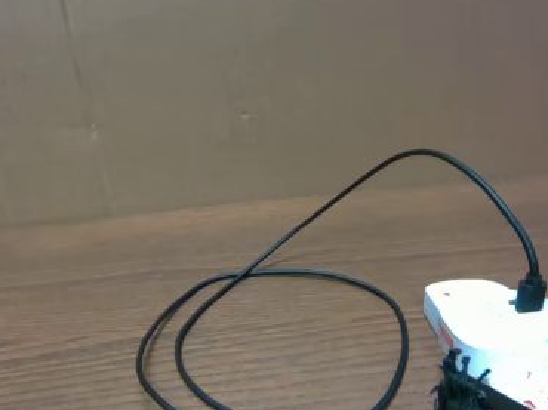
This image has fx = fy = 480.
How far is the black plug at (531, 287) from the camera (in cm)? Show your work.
Physical size ≈ 2.3 cm
Edge pixels: (528, 311), (534, 273)
Size in the image = √((534 − 528)² + (311 − 273)²) = 38 px
Depth = focal length × physical size ÷ size in the image = 480 × 2.3 ÷ 38 = 29.1 cm
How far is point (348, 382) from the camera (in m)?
0.328
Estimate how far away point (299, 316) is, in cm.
40.0
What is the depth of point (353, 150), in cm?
59.6
